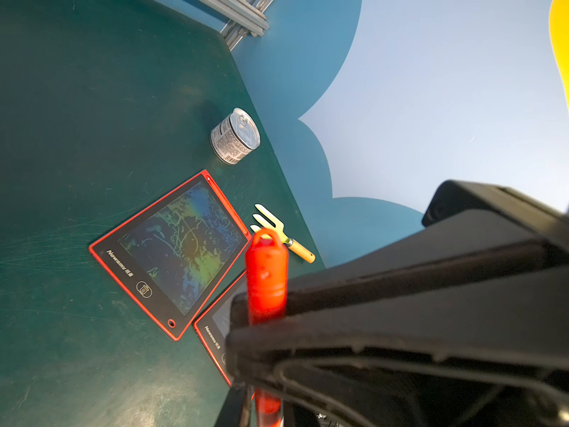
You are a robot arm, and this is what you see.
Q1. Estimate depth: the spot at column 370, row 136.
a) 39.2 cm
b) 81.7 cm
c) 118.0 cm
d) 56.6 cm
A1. d

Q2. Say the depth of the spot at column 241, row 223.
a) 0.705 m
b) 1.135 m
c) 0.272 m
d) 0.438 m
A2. d

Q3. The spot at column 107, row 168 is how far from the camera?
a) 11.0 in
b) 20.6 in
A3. a

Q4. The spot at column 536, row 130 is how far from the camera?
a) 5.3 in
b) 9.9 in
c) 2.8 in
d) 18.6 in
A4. d

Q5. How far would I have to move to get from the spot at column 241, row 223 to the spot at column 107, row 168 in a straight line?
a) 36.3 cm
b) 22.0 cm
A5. b

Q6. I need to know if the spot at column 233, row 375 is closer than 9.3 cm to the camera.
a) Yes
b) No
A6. a

